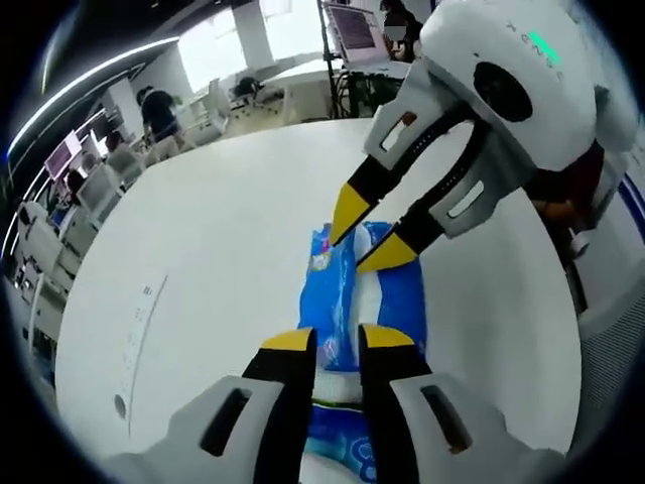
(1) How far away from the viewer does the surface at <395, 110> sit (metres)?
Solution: It's roughly 0.092m from the lens.
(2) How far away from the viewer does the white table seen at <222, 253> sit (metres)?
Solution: It's roughly 0.256m from the lens.
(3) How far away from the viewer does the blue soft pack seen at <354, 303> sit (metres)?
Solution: It's roughly 0.136m from the lens.
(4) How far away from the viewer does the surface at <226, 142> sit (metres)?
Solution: It's roughly 0.521m from the lens.
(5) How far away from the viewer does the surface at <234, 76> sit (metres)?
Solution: It's roughly 3.102m from the lens.
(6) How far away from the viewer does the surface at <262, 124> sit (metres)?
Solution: It's roughly 2.688m from the lens.
